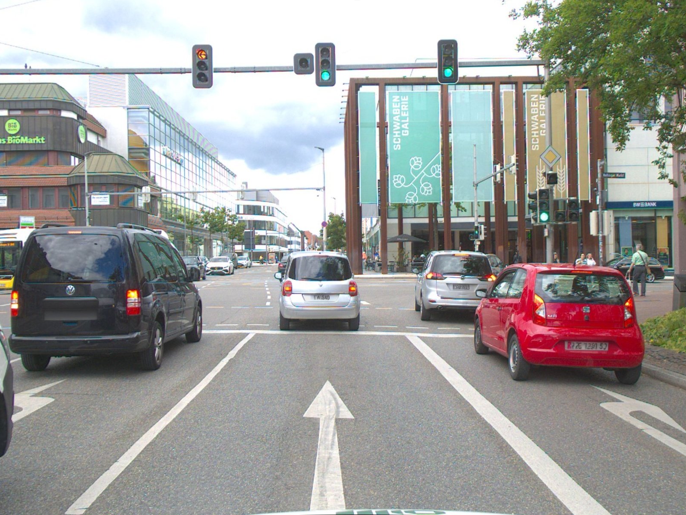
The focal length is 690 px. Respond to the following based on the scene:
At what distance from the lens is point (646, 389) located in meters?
8.42

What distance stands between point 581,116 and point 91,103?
5131cm

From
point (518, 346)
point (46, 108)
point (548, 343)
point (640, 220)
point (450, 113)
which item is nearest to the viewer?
point (548, 343)

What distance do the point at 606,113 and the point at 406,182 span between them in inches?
1358

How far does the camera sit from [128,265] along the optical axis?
28.3ft

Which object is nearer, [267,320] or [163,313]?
[163,313]

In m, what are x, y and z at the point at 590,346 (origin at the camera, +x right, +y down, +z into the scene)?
(2.99, 1.03, 8.32)

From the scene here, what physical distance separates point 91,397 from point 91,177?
50.6 meters

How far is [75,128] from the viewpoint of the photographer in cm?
6181

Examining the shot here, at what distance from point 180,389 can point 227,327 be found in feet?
23.0

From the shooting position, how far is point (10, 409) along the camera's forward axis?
4.11 metres

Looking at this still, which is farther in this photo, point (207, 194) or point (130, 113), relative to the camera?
point (130, 113)

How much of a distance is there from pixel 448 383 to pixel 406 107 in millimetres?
40891

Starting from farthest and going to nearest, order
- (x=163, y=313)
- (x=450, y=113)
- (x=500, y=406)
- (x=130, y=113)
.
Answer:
(x=130, y=113)
(x=450, y=113)
(x=163, y=313)
(x=500, y=406)

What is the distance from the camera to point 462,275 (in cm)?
1614

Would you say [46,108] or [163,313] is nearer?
[163,313]

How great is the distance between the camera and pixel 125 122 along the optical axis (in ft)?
244

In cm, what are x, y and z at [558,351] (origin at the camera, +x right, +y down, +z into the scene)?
(263, 109, 840)

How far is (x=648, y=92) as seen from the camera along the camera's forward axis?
14.4m

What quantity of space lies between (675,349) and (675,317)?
2823mm

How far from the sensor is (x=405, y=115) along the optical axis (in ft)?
156

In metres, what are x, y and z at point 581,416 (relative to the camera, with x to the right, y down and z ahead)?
(2.36, 1.50, 6.81)

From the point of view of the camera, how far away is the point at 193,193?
4764 centimetres
